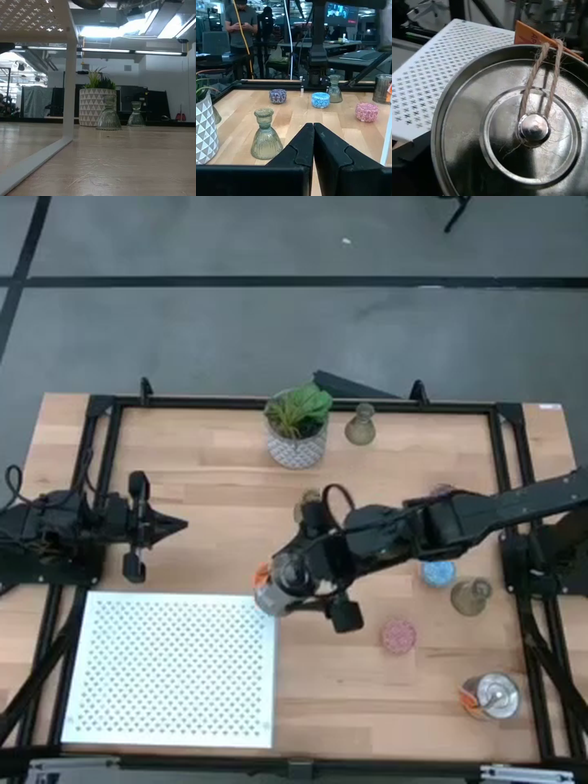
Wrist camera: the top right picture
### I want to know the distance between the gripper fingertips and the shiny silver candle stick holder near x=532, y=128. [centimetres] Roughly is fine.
4cm

